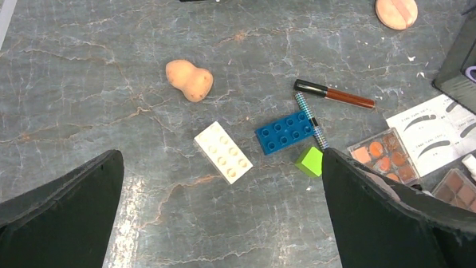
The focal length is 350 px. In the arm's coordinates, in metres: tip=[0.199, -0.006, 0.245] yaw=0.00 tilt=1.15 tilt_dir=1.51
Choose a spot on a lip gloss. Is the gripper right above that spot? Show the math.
Lip gloss: pixel (303, 85)
Going straight down, the gripper lands at: (196, 188)
Error right in the picture: about 0.125 m
Error up in the picture: about 0.119 m
Picture right, in the arm's axes = (cos(yaw), sin(yaw)) = (cos(0.00), sin(0.00)) = (1.000, 0.000)
Picture up, in the arm's axes = (-sin(yaw), cos(yaw)) = (0.000, 1.000)
Move = error right * picture right + error up * picture up = 0.125 * (1.000, 0.000) + 0.119 * (0.000, 1.000) = (0.125, 0.119) m
Goal = tip + move = (0.199, -0.006) + (0.125, 0.119) = (0.324, 0.113) m
Length of the move = sqrt(0.125^2 + 0.119^2) = 0.173 m
Lined up (within 0.02 m)? 0.173 >= 0.02, so no
